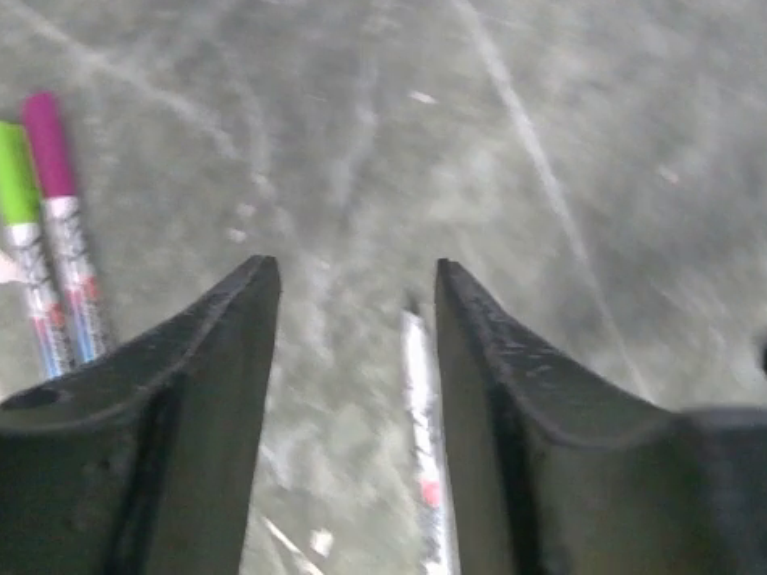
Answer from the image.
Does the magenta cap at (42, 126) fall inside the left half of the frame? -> yes
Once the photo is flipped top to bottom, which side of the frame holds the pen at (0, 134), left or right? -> left
